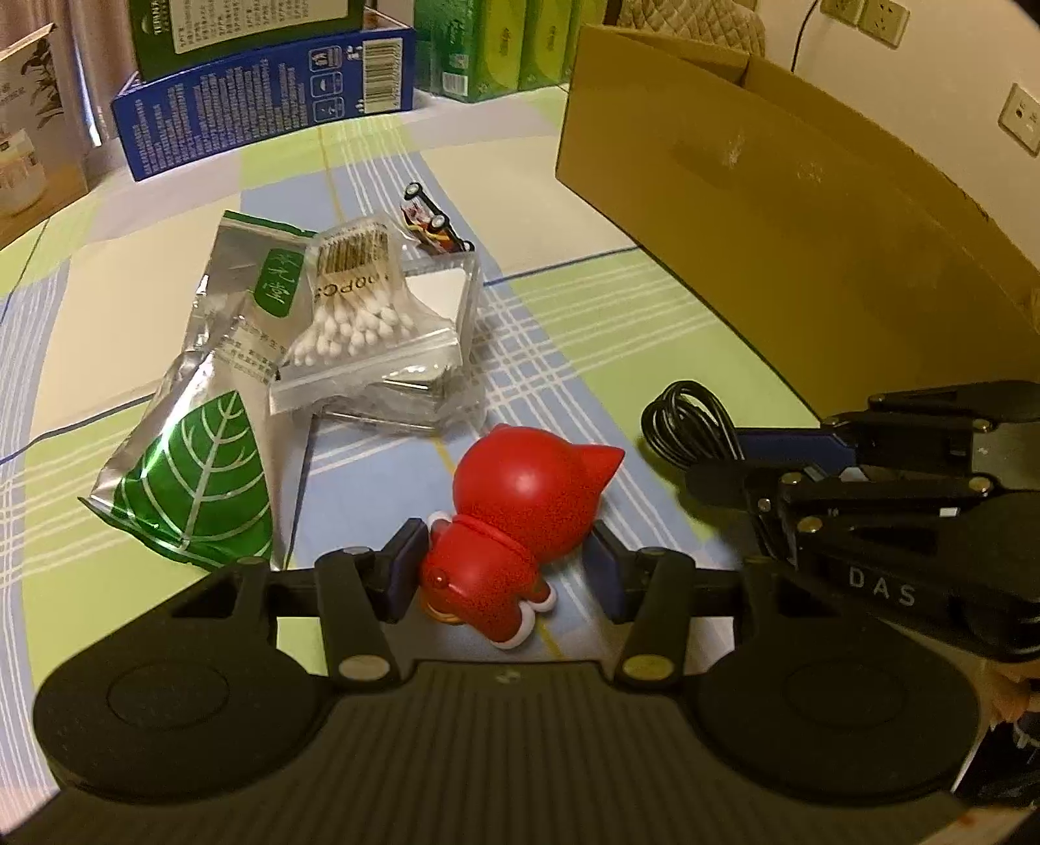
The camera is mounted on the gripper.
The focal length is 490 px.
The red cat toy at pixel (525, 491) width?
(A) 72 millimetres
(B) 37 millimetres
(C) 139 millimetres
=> (B)
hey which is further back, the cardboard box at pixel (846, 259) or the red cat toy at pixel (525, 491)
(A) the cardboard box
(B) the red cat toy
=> (A)
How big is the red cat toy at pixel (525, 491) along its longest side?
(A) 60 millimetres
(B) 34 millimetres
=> (A)
